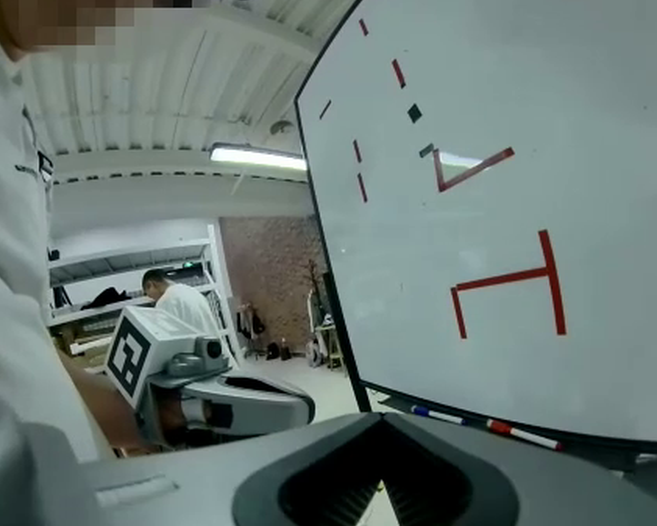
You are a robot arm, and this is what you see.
Determine whether point (x=478, y=149) or point (x=261, y=275) is closer to the camera.
point (x=478, y=149)
How much distance lies between point (x=478, y=149) and point (x=309, y=231), point to point (feet)? Just the number.
10.3
Could you estimate how much farther point (x=261, y=159) is from the camera than point (x=592, y=390) (feet)? Just the number.
6.7
Would point (x=253, y=320) be more than 34 feet from the camera in this shot? Return a boolean.
False
